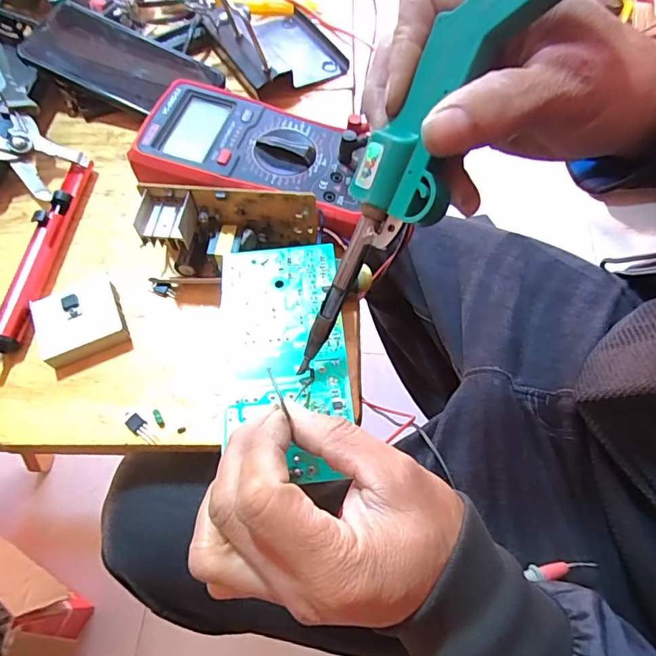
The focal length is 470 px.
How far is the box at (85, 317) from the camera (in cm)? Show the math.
Edges: (35, 340), (121, 305)
Real size ≈ 6.4 cm
Apparent size = √((121 − 35)² + (340 − 305)²) = 93 px
Distance = focal length × real size ÷ apparent size = 470 × 6.4 ÷ 93 = 32.3 cm
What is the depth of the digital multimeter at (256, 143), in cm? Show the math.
Edges: (138, 130), (352, 172)
Real size ≈ 16.3 cm
Apparent size = √((352 − 138)² + (172 − 130)²) = 218 px
Distance = focal length × real size ÷ apparent size = 470 × 16.3 ÷ 218 = 35.1 cm
